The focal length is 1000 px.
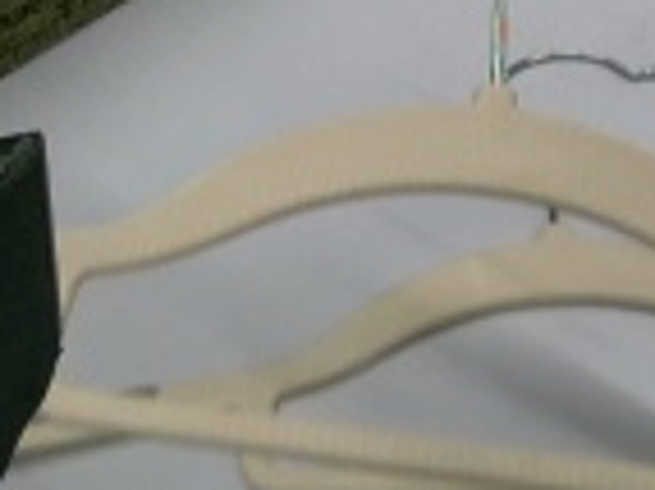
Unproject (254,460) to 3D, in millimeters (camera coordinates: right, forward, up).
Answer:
(-17, 238, -49)

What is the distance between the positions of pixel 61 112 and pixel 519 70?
15.6 cm

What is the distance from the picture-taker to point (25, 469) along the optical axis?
24.8 cm

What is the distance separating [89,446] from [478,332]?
9.9 centimetres

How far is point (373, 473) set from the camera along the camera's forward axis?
0.23m

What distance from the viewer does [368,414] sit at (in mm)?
243

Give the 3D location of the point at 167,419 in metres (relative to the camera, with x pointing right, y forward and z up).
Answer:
(-0.039, 0.249, -0.042)

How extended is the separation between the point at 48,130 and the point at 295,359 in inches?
5.37

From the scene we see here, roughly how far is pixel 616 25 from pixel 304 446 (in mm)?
178

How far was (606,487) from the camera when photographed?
21.9 cm

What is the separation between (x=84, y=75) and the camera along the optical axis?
35.4 cm

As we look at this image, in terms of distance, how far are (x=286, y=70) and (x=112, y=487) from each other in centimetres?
15.5

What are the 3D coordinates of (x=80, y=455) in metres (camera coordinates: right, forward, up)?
(-0.060, 0.248, -0.050)

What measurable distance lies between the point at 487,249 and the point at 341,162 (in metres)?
0.09

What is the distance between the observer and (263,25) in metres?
0.36

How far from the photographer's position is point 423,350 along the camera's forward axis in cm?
25.1

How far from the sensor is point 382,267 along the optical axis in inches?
10.68

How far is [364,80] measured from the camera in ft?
1.07
